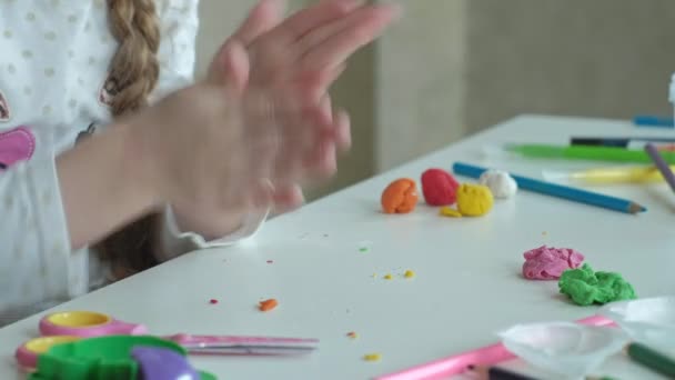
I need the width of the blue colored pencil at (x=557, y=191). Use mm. 8 millimetres
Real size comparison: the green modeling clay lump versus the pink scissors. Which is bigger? the pink scissors
